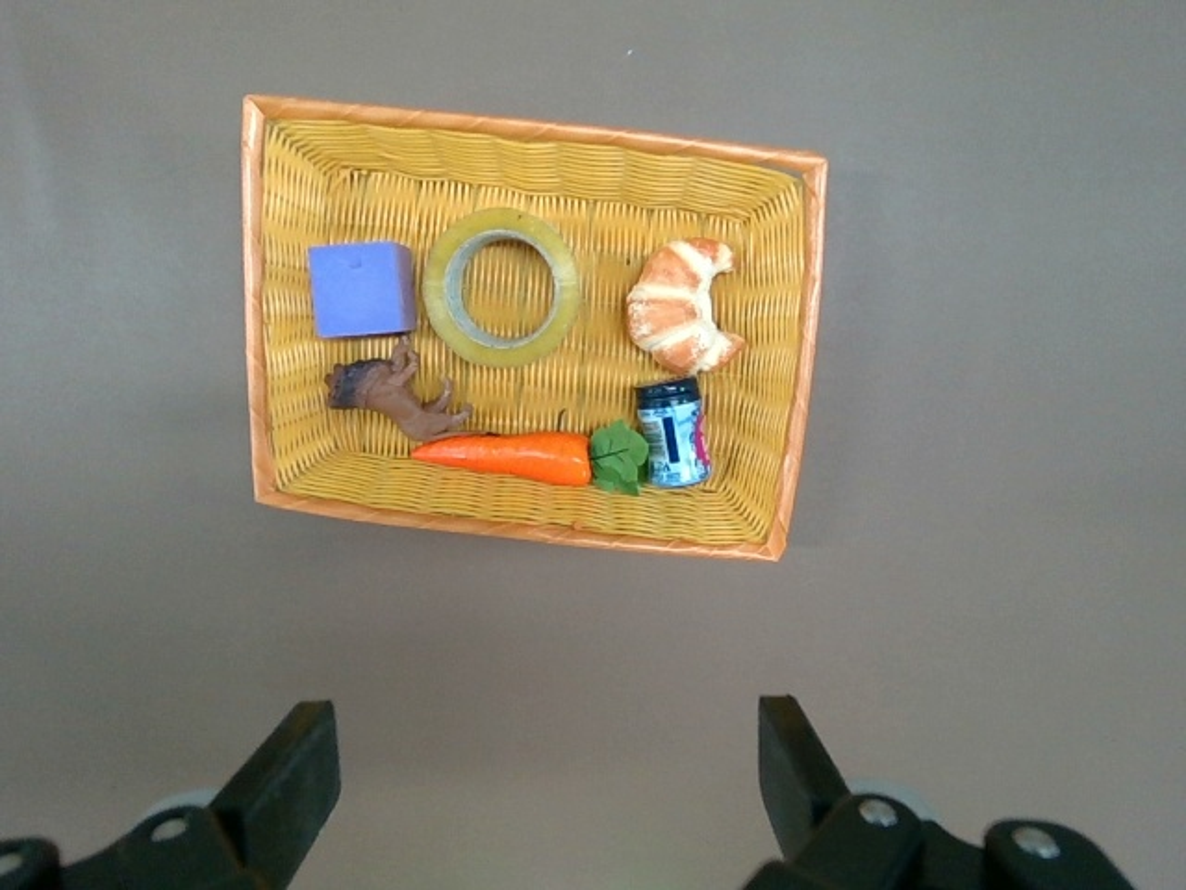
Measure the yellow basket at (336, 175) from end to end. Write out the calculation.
Real size: about 39.3 cm
Edge pixels: (246, 303), (812, 357)
Apparent size = sqrt((812 - 246)^2 + (357 - 303)^2) = 569 px
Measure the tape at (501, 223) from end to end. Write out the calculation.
Real size: about 11.0 cm
Edge pixels: (446, 232), (557, 343)
Apparent size = sqrt((557 - 446)^2 + (343 - 232)^2) = 157 px
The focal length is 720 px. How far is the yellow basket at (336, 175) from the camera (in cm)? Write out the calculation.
Depth = focal length * real size / apparent size = 720 * 39.3 / 569 = 49.7 cm
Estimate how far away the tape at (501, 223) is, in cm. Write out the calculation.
Depth = focal length * real size / apparent size = 720 * 11.0 / 157 = 50.4 cm
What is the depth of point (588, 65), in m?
0.527
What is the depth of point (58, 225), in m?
0.551
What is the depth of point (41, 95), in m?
0.536
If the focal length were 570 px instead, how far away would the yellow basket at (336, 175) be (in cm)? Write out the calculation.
Depth = focal length * real size / apparent size = 570 * 39.3 / 569 = 39.4 cm
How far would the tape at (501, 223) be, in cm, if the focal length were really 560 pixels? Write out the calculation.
Depth = focal length * real size / apparent size = 560 * 11.0 / 157 = 39.2 cm
